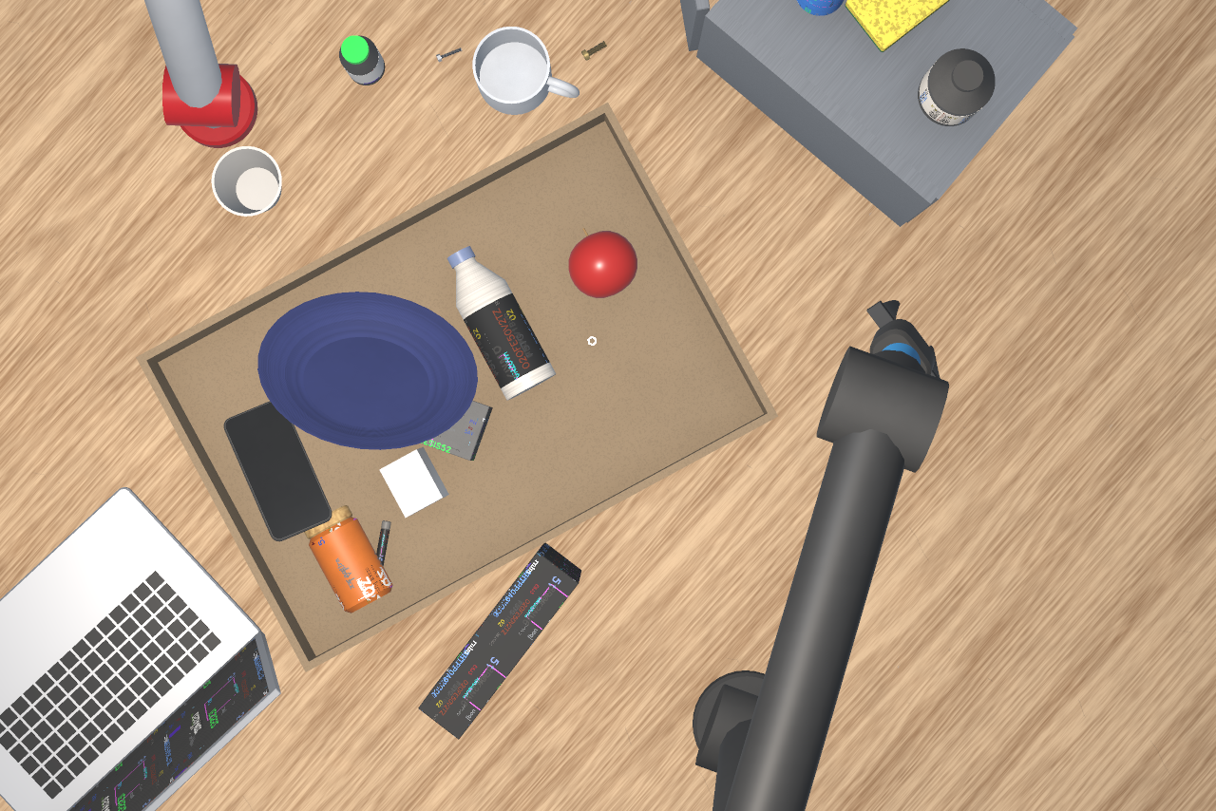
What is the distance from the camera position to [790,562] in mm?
2957

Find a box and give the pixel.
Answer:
[502,640]

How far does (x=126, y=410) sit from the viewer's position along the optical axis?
2960 mm

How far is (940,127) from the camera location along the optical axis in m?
2.681

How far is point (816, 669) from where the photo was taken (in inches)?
93.94

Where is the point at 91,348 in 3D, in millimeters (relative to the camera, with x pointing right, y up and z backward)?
(-592, 66, -2962)

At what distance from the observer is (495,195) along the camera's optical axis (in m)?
2.961

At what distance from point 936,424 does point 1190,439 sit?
0.645 metres

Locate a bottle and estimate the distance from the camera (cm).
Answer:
[499, 327], 289.5 cm

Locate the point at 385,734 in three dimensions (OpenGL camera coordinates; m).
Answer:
(-0.255, -0.377, -2.954)

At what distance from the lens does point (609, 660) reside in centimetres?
295.5

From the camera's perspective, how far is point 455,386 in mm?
2848

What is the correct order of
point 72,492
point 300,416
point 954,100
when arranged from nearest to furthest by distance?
point 954,100, point 300,416, point 72,492

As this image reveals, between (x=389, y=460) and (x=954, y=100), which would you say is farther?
(x=389, y=460)

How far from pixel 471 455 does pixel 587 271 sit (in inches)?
9.57

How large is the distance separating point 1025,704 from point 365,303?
88.0 cm

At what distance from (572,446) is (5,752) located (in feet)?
2.408

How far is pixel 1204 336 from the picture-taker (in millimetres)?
2960

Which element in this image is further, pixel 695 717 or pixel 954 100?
pixel 695 717
